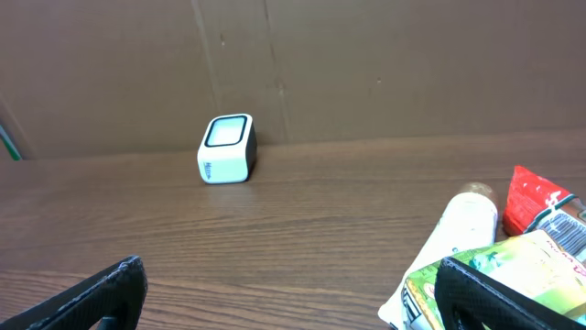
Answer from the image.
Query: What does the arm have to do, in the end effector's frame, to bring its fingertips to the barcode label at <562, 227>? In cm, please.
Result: 24.3 cm right, 9.0 cm down, 14.6 cm forward
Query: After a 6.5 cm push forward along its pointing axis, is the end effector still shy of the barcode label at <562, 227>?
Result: yes
